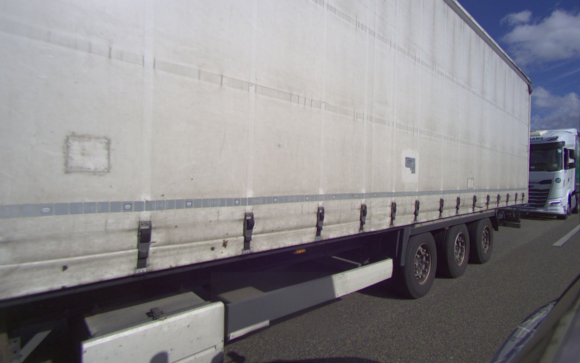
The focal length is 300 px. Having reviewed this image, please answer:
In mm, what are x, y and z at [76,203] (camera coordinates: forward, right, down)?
(1485, -1036, 119)

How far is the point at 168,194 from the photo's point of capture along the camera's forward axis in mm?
1619

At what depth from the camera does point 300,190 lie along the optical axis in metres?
2.35

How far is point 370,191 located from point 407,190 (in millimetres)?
737

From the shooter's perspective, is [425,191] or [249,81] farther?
[425,191]

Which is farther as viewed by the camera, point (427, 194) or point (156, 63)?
point (427, 194)

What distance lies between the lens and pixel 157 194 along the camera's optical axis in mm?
1594

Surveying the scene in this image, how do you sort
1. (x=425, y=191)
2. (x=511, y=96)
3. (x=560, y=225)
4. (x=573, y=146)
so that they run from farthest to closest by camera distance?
(x=573, y=146) → (x=560, y=225) → (x=511, y=96) → (x=425, y=191)

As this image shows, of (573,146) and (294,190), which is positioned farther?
(573,146)

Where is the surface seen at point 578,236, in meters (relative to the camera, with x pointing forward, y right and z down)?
(8.35, 8.15, 1.55)

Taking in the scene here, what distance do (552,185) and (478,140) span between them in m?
10.5

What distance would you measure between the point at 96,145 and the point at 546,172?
51.9ft

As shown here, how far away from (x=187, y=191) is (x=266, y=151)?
1.93 feet

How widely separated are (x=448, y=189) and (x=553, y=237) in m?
6.67

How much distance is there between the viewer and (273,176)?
81.1 inches

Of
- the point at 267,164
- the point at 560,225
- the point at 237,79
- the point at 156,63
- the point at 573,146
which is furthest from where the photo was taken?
the point at 573,146

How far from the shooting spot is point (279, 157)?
7.29 ft

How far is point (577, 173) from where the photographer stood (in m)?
13.5

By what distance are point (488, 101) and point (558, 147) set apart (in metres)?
12.2

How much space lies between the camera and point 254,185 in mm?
2058

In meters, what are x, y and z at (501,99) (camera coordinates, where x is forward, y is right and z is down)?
(5.71, 4.11, -1.44)

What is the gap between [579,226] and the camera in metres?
10.3

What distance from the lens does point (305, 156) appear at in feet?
7.85
